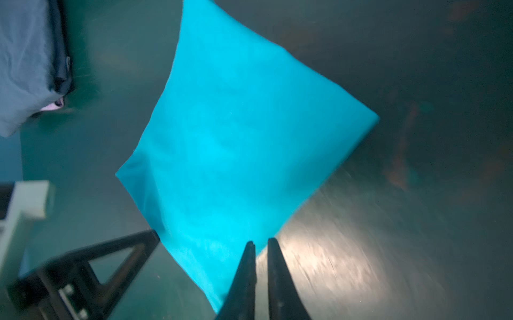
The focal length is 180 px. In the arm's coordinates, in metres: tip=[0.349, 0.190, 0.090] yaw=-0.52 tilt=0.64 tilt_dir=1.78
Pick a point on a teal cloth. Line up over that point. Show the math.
Teal cloth: at (253, 128)
Spot straight below the gripper: (284, 219)
Offset right in the picture ≈ -0.023 m
Offset up in the picture ≈ 0.067 m
Picture right, in the arm's axes = (cos(yaw), sin(yaw)) = (cos(-0.52), sin(-0.52)) = (0.868, -0.497)
Picture up, in the arm's axes = (-sin(yaw), cos(yaw)) = (0.497, 0.868)
Move = offset right × picture right + offset up × picture up = -0.023 × (0.868, -0.497) + 0.067 × (0.497, 0.868) = (0.013, 0.070) m
Target = tip + move = (0.349, 0.190) + (0.013, 0.070) = (0.362, 0.260) m
Distance to move = √(0.013² + 0.070²) = 0.071 m
Lined up before moving (within 0.02 m)? 0.071 ≥ 0.02, so no
